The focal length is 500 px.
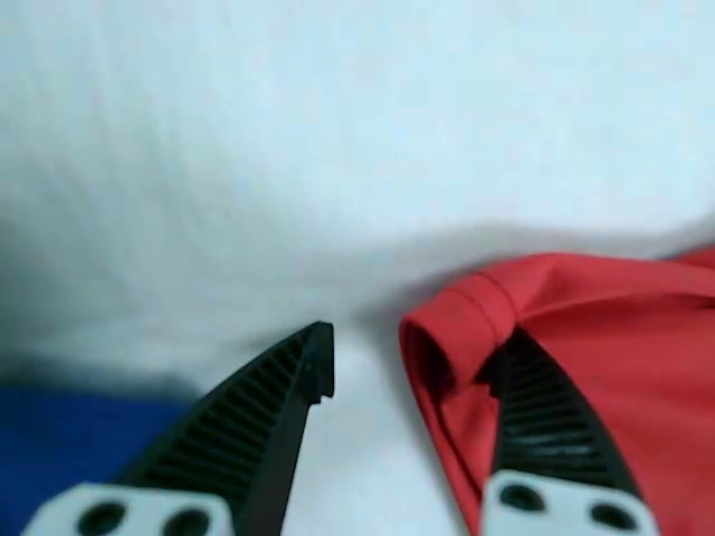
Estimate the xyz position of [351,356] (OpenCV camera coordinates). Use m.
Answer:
(-0.002, 0.021, 0.120)

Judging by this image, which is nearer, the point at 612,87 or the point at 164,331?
the point at 612,87

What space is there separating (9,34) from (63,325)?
6.0cm

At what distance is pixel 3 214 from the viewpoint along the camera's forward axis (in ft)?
0.330

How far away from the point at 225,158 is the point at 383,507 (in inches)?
4.22

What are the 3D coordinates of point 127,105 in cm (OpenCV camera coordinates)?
(-4.2, -2.9, 9.2)

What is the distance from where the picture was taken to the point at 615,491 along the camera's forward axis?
0.076 m

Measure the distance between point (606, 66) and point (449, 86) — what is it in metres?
0.028

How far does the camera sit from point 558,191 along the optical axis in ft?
0.335

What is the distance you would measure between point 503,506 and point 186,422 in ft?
0.182

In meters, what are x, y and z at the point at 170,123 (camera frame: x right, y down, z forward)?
(-0.035, -0.027, 0.093)

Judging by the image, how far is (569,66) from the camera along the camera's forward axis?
91 mm

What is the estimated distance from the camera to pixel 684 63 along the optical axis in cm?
9.1

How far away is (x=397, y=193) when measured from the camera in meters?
0.101

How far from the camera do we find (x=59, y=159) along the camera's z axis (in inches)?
3.77

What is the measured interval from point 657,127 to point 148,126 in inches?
3.78

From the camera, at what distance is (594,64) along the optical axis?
91 millimetres

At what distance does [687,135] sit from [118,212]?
112mm

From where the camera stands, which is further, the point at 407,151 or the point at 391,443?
the point at 391,443

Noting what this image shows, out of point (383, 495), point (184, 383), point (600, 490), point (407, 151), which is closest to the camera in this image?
point (600, 490)

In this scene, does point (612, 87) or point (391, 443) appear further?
point (391, 443)

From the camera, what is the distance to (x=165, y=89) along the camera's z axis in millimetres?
91

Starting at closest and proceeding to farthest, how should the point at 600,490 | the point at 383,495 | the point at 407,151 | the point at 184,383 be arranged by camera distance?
the point at 600,490 → the point at 407,151 → the point at 184,383 → the point at 383,495
